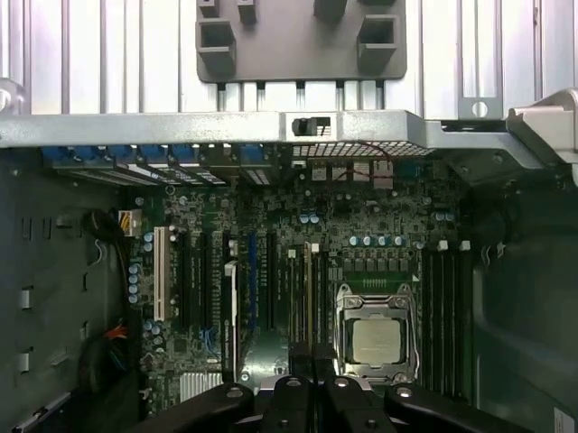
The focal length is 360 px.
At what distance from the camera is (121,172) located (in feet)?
0.831

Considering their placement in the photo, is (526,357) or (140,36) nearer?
(526,357)

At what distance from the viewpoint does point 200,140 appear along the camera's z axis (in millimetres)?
186

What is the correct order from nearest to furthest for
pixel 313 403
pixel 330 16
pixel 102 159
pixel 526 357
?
1. pixel 313 403
2. pixel 102 159
3. pixel 526 357
4. pixel 330 16

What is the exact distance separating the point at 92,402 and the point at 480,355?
32.3 centimetres

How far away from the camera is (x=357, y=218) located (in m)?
0.336

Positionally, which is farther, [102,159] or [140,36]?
[140,36]

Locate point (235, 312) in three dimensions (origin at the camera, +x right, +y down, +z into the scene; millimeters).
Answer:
(-39, 67, 266)

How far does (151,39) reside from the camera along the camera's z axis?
1.182 feet

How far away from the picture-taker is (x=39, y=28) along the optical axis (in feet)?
1.186

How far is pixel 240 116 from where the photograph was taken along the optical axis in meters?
0.187

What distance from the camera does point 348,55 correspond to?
0.350 metres

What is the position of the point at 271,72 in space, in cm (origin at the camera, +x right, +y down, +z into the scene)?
(-1.6, -14.7, 35.2)

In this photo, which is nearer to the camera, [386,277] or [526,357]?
[526,357]

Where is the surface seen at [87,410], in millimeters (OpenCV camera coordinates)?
(-137, 130, 243)

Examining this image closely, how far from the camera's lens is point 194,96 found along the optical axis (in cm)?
35.8

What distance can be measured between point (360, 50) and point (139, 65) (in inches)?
8.68

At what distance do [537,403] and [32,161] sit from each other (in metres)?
0.370

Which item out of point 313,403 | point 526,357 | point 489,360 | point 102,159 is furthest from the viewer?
point 489,360

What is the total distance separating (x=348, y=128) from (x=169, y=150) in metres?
0.112

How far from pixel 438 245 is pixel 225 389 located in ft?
0.864

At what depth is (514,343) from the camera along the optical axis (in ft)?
0.895

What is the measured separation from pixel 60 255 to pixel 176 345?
0.452 ft
